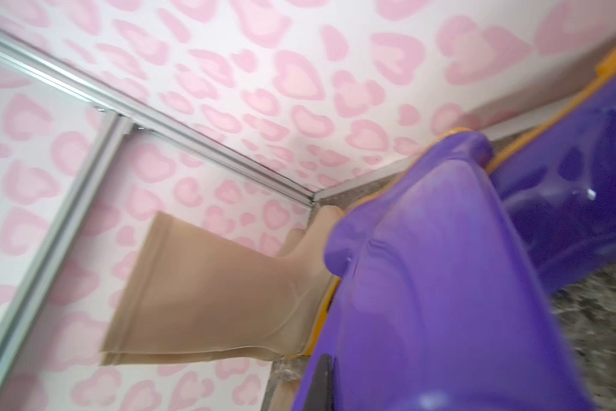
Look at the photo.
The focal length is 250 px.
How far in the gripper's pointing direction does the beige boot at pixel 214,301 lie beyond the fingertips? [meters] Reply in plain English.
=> Along where the gripper points, the separation between its tips and the beige boot at pixel 214,301 is 0.172 m.
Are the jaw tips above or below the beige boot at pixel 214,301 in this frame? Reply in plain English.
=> The jaw tips appear below the beige boot at pixel 214,301 in the frame.
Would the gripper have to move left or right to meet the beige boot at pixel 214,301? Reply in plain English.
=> To bring the tool in line with the beige boot at pixel 214,301, nudge it left.
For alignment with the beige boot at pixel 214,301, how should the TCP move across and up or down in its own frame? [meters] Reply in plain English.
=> The alignment correction needed for the beige boot at pixel 214,301 in the gripper's own frame is 0.146 m to the left and 0.127 m down.
